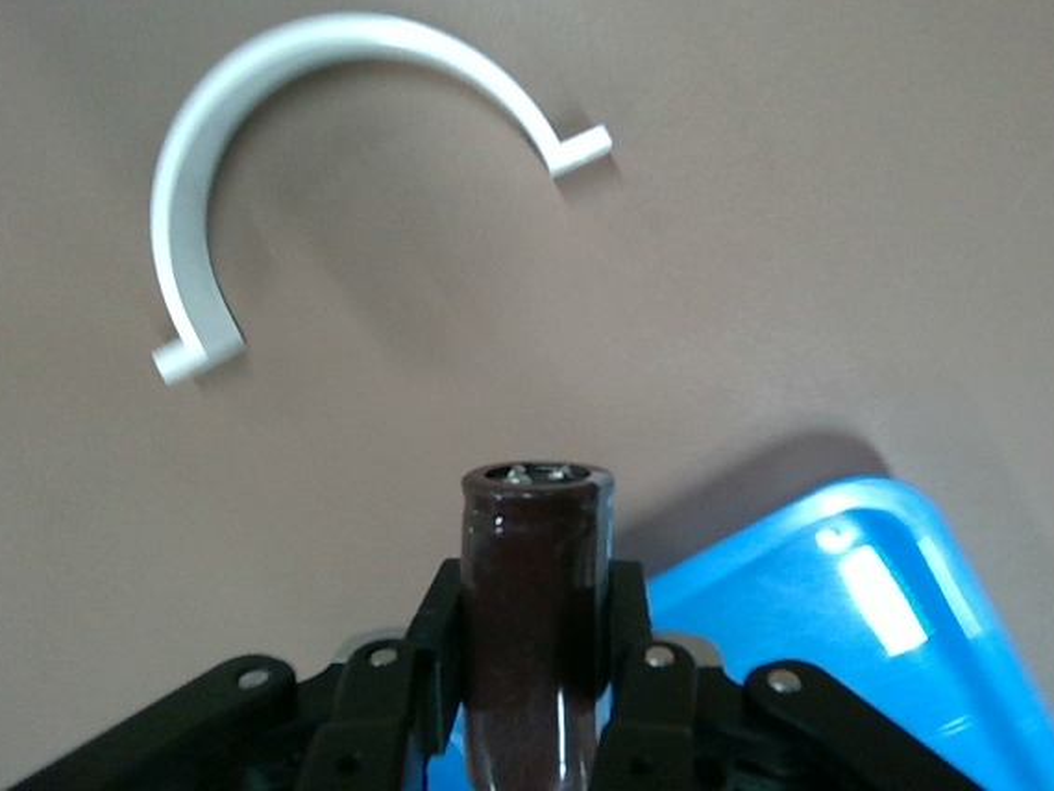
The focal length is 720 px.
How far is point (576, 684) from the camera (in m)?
0.13
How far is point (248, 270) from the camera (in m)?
0.30
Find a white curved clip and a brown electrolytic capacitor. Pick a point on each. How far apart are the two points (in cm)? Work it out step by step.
White curved clip: pixel (293, 50), depth ≈ 26.2 cm
Brown electrolytic capacitor: pixel (535, 514), depth ≈ 12.9 cm
Gap across the image ≈ 17.2 cm
Depth gap = 26.2 - 12.9 = 13.3 cm
Distance = √(gap across the image² + depth gap²) = √(17.2² + 13.3²) = 21.7 cm
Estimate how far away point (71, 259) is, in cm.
29.7
